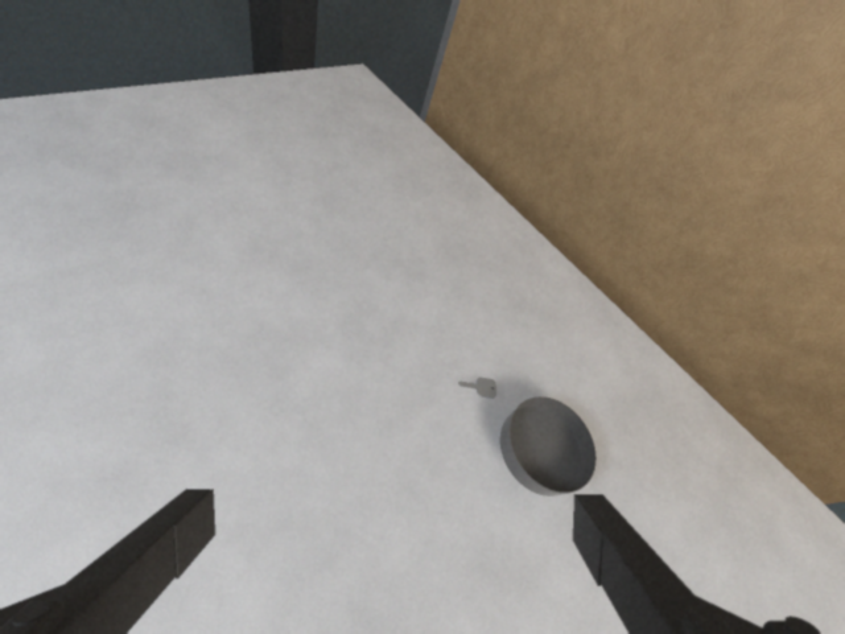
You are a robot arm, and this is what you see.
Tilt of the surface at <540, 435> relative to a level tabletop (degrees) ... 0
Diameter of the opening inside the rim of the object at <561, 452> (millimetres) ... 97
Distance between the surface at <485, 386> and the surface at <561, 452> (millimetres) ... 108
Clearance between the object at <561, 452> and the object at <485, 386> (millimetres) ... 24
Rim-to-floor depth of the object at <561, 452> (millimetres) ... 24
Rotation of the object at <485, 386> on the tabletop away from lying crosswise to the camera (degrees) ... 3
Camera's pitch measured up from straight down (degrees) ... 37
